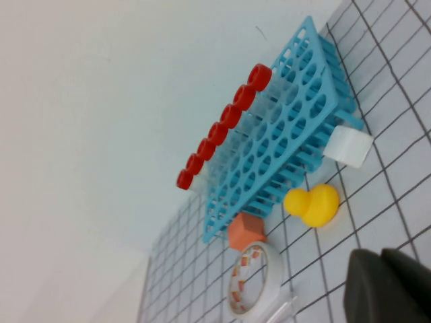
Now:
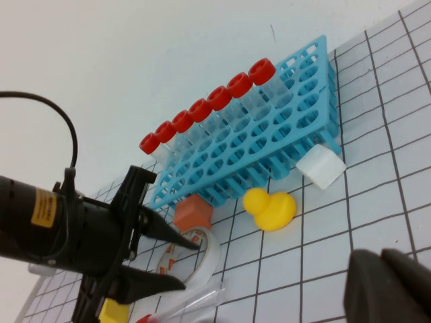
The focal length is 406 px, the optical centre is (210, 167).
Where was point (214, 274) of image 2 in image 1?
[283, 285]
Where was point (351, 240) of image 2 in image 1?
[400, 211]
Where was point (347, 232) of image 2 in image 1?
[394, 204]
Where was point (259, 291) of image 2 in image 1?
[329, 289]
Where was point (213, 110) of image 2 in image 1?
[229, 129]
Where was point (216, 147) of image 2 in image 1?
[245, 161]
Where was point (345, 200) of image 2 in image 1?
[382, 172]
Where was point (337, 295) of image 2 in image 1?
hidden
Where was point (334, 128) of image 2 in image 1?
[349, 103]
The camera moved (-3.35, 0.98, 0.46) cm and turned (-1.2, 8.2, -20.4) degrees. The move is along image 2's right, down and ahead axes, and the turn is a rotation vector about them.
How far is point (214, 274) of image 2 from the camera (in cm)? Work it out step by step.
In image 1: (283, 285)
Lens distortion: small
With the camera's turn undone = (283, 285) rotated by (1.2, -8.2, 20.4) degrees = (182, 283)
Parallax in x = 182 - 214 = -32 px
Pixels from centre = 182 - 210 = -28 px
Depth = (focal length × move right - pixels from centre × move ahead) / parallax = (406 × (-3.35) - (-28) × 0.46) / (-32) = (-1360.1 - (-12.88)) / (-32) = -1347.22 / (-32) = 42.1 cm
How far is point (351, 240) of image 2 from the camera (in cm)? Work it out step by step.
In image 1: (400, 211)
Lens distortion: small
With the camera's turn undone = (400, 211) rotated by (1.2, -8.2, 20.4) degrees = (310, 251)
Parallax in x = 310 - 351 = -41 px
Pixels from centre = 310 - 210 = 100 px
Depth = (focal length × move right - pixels from centre × move ahead) / parallax = (406 × (-3.35) - 100 × 0.46) / (-41) = (-1360.1 - 46) / (-41) = -1406.1 / (-41) = 34.3 cm
